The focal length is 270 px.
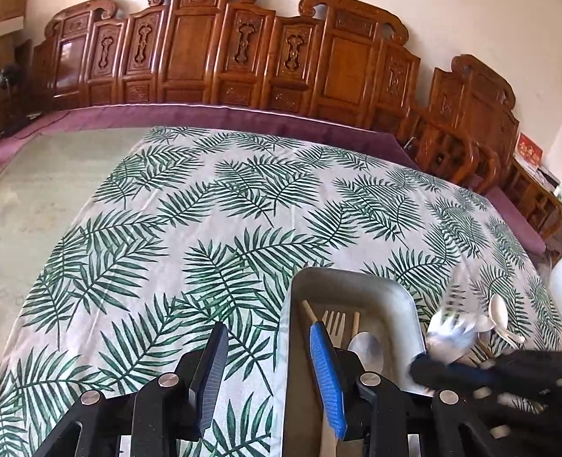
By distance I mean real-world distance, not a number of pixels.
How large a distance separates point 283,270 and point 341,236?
0.350ft

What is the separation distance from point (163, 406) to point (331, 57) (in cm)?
128.6

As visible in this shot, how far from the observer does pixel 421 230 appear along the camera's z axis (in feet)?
1.367

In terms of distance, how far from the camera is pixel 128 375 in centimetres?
17.3

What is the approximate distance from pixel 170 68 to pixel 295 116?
24.48 inches

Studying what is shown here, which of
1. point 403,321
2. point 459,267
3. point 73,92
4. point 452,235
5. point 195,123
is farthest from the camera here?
point 73,92

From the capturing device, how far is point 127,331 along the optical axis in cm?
20.2

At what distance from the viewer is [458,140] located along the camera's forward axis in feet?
2.432

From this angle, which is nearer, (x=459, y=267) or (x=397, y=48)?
(x=459, y=267)

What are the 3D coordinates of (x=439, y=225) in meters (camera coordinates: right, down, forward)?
(0.301, -0.014, 0.448)

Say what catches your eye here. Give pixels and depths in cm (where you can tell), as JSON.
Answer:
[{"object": "pale fork", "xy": [333, 322], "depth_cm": 25.0}, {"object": "metal spoon", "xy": [366, 351], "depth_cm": 21.4}, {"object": "bare glass tabletop", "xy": [21, 209]}, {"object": "metal tray", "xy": [401, 296], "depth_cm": 23.4}]

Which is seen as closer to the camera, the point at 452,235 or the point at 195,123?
the point at 452,235

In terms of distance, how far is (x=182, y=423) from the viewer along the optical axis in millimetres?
55

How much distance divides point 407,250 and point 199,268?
293 millimetres

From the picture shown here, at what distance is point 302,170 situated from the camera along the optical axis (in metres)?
0.480

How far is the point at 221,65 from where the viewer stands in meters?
1.016

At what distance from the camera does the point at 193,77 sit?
1.031 m

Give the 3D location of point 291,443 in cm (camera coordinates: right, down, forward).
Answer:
(1.0, 16.4, 15.9)
